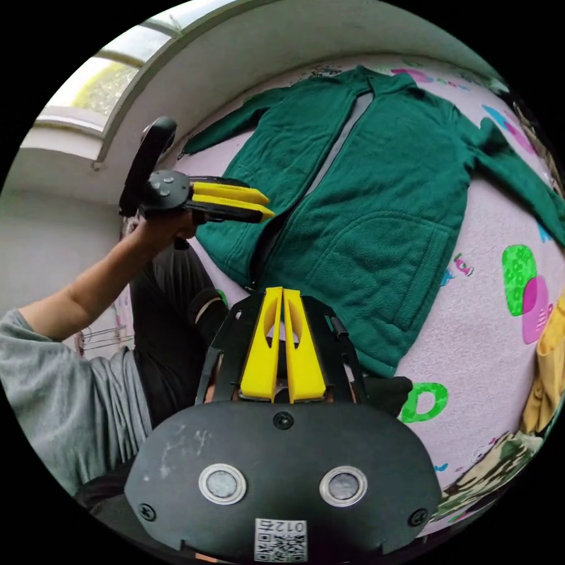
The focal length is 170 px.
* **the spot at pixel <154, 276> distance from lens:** 13.6 inches
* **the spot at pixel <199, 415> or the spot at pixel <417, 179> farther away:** The spot at pixel <417, 179>
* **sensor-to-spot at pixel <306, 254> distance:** 11.3 inches
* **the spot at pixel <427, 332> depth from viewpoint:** 8.1 inches
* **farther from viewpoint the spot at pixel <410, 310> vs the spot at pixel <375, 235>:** The spot at pixel <375, 235>
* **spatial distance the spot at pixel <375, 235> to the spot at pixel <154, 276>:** 18.6 inches
